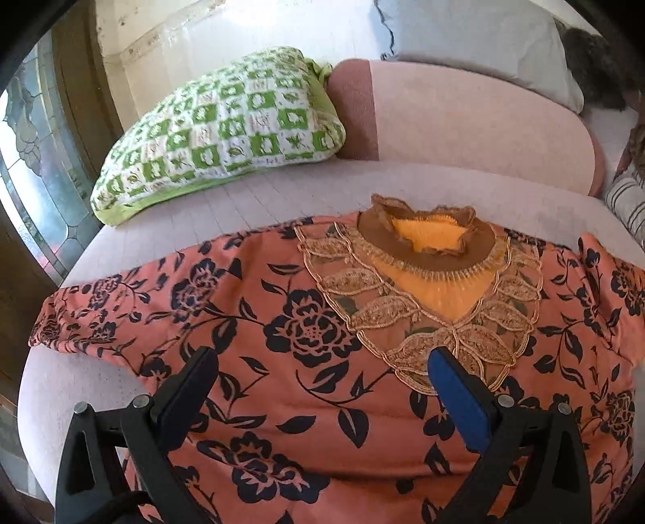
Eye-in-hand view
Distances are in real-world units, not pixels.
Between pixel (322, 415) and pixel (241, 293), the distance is 12.7 cm.
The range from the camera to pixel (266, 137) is 32.8 cm.
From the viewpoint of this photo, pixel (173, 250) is 29.3 cm away.
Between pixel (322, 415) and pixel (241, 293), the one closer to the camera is pixel (322, 415).
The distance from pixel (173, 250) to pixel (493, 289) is 37.9 cm.
